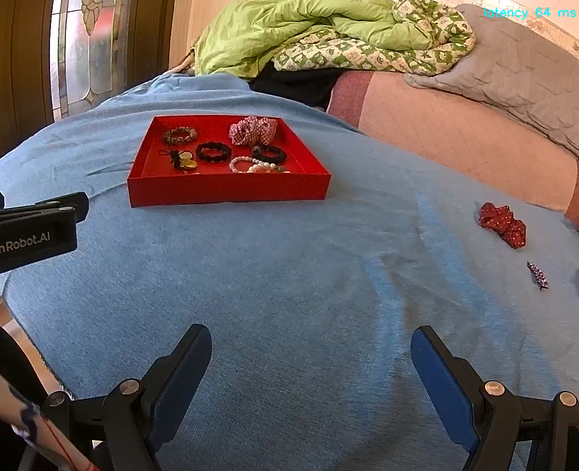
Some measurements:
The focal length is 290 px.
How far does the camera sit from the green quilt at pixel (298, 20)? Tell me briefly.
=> About 0.667 m.
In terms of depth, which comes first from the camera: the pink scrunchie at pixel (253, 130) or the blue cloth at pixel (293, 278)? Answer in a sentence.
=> The blue cloth is the nearer one.
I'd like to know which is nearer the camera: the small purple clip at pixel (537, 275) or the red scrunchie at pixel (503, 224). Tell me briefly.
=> the small purple clip
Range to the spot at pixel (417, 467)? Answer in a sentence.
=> It's about 0.120 m away.
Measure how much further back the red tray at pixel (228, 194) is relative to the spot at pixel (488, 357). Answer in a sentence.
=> Depth difference is 0.129 m.
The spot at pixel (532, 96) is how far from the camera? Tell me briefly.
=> Around 0.465 m.
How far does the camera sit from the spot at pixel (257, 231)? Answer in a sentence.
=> It's roughly 0.286 m from the lens.
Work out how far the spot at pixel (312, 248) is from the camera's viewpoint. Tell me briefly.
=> Approximately 0.277 m.
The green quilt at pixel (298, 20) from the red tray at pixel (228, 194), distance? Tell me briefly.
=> Around 0.685 m, point to point.
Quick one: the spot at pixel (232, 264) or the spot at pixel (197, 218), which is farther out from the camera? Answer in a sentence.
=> The spot at pixel (197, 218) is further.
